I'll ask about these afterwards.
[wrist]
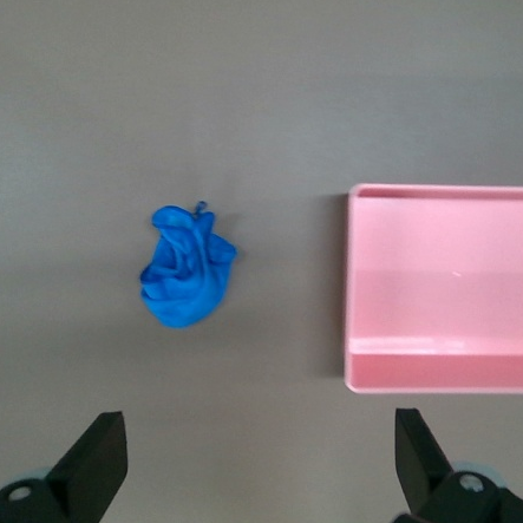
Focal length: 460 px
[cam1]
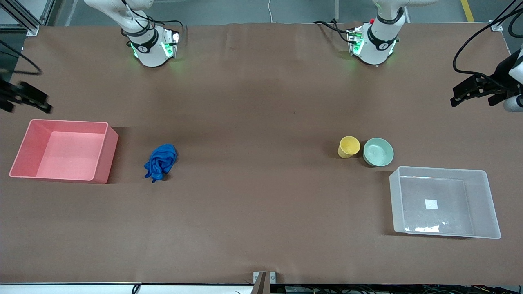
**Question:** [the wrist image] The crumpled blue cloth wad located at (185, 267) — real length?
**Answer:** Roughly 16.7 centimeters.

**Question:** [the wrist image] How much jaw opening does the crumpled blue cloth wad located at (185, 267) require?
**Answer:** Roughly 10.4 centimeters.

